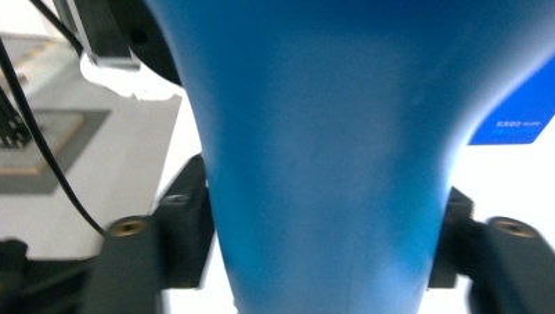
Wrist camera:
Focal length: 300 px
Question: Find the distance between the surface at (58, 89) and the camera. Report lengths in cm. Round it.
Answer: 178 cm

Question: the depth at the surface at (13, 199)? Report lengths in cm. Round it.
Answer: 113 cm

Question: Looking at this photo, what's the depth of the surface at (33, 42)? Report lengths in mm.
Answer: 2363 mm

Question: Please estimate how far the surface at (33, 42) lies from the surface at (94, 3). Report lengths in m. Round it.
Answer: 1.29 m

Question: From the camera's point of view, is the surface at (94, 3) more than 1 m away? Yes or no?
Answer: yes

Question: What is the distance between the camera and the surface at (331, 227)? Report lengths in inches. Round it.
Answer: 2 in

